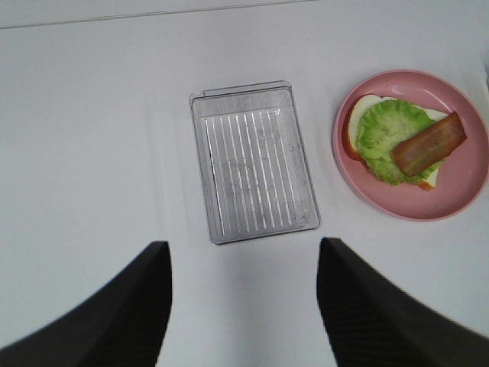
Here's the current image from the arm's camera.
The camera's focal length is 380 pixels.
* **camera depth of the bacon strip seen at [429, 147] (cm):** 49
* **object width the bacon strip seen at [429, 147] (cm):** 4
